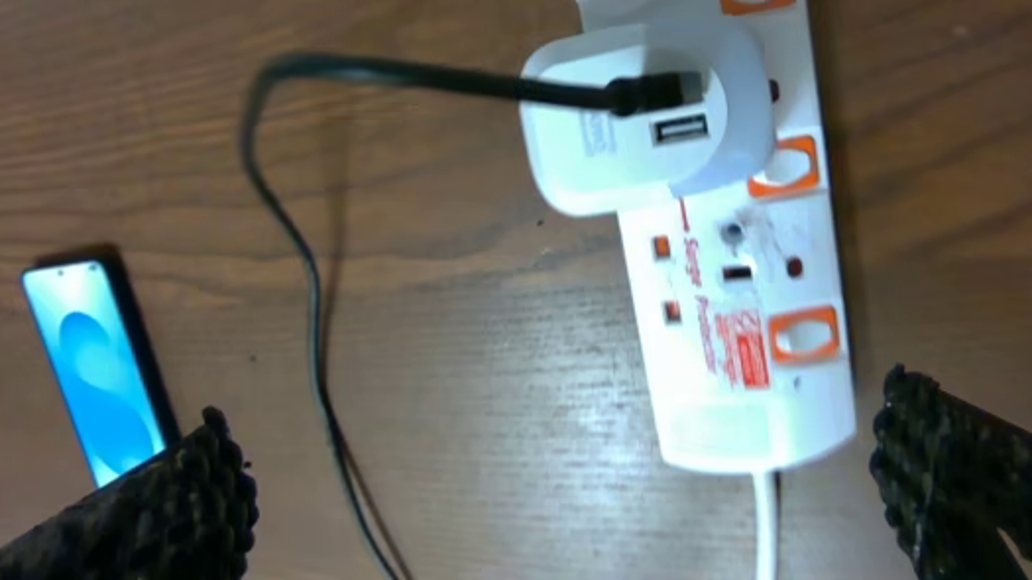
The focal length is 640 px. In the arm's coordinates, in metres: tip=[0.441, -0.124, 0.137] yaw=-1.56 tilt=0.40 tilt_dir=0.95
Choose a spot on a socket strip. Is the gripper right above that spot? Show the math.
Socket strip: at (734, 274)
Spot straight below the gripper: (662, 264)
Error right in the image: about 0.023 m
Error up in the image: about -0.001 m
Image right, in the arm's axes = (cos(yaw), sin(yaw)) = (cos(-1.56), sin(-1.56)) = (0.011, -1.000)
Image up, in the arm's axes = (-sin(yaw), cos(yaw)) = (1.000, 0.011)
Move = error right * image right + error up * image up = 0.023 * (0.011, -1.000) + (-0.001) * (1.000, 0.011) = (-0.001, -0.023) m
New position = tip + move = (0.441, -0.124) + (-0.001, -0.023) = (0.440, -0.147) m
Distance to move = sqrt((-0.001)^2 + (-0.023)^2) = 0.023 m
Lined up (within 0.02 m)? 0.023 >= 0.02, so no
